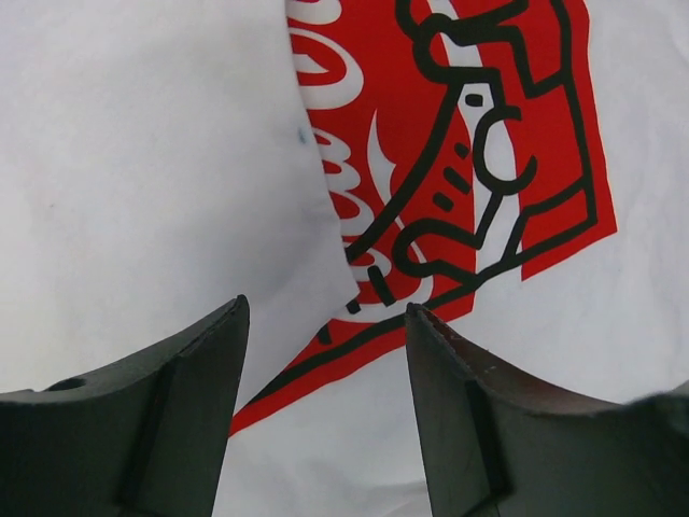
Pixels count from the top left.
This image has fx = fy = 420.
**Question:** I want to know how far the spot at (479, 495) is from the camera.
**Answer:** 7.1 cm

**Question:** In this picture, how far from the camera is the spot at (405, 233)?
**Answer:** 20.0 cm

**Question:** For the log: distance between the spot at (561, 206) and the spot at (401, 292)?
**Answer:** 10.2 cm

**Question:** Please report the distance between the lens and the spot at (673, 232).
**Answer:** 25.5 cm

**Question:** Depth estimate for the spot at (561, 206), please.
**Answer:** 22.5 cm

**Question:** Let me know the depth of the spot at (382, 285).
**Answer:** 20.2 cm

**Question:** Distance of the spot at (401, 292) from the lens?
**Answer:** 20.5 cm

